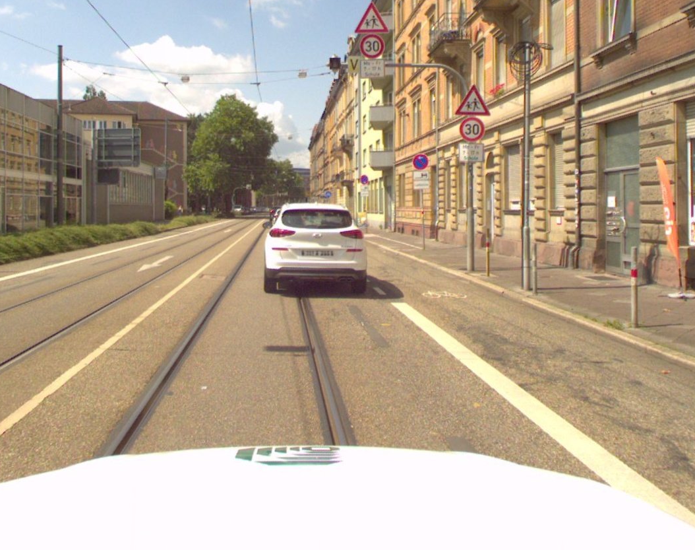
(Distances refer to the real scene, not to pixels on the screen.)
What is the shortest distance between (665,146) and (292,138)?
183 ft

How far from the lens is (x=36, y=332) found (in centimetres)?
765

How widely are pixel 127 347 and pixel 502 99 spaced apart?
16.6 meters

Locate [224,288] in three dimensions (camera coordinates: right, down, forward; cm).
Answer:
(-239, 24, 1202)

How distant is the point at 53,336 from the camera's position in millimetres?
7376

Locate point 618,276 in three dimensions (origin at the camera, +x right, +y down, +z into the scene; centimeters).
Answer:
(566, -4, 1441)

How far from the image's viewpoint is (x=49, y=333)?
755cm

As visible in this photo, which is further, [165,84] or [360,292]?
[165,84]

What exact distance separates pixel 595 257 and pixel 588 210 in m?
1.10

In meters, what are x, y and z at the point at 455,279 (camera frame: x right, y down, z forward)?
(2.30, 0.05, 14.70)

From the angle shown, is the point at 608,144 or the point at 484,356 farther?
the point at 608,144

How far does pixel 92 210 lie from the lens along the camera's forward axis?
41.3 metres

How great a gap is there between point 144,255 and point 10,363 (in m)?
14.8

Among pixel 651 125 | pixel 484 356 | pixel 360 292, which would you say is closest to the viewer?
pixel 484 356

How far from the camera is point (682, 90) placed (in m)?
11.6

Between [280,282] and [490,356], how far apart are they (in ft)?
16.3

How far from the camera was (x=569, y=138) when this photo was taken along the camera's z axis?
16.0 meters

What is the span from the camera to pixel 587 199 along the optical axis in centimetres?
1524

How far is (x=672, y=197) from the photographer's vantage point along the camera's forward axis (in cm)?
1134

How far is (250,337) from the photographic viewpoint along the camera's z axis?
25.0 ft

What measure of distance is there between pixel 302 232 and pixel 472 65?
15435 millimetres

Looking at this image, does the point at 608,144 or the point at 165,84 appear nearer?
the point at 608,144

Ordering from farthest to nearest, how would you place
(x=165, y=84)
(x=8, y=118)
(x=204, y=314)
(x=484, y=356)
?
(x=8, y=118) > (x=165, y=84) > (x=204, y=314) > (x=484, y=356)
